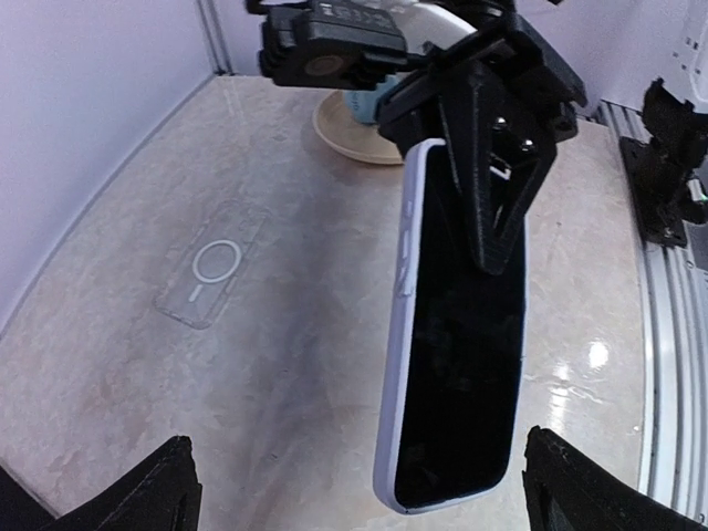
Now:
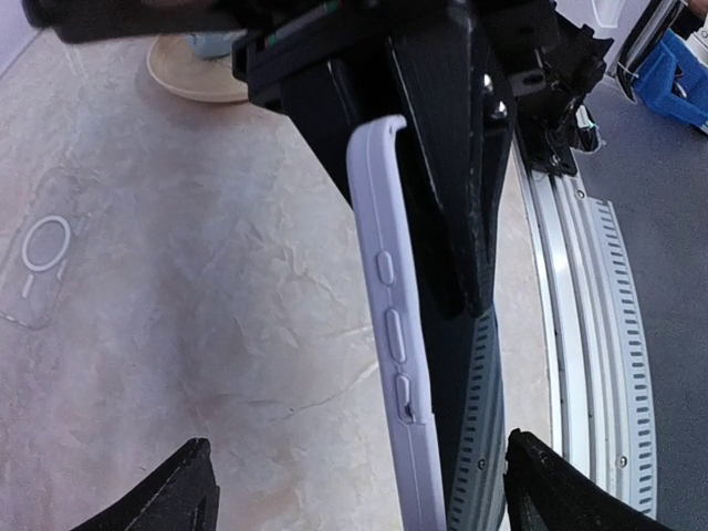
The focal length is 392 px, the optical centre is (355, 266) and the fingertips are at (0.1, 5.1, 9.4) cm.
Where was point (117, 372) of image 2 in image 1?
[269, 374]
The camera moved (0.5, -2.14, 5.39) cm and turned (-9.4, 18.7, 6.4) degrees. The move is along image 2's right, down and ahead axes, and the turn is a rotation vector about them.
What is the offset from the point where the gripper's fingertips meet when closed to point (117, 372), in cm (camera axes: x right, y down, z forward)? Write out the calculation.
In image 1: (269, 374)
Lens distortion: too large to triangulate
Estimated depth ≈ 23.8 cm
Right of the camera ≈ -17.0 cm
Down from the camera ≈ 7.6 cm
Offset = (right, down, depth) - fingertips = (-17.0, 7.6, 23.8) - (0.1, 5.1, 9.4) = (-17.1, 2.5, 14.4) cm
Would the fingertips close on that exact spot? no
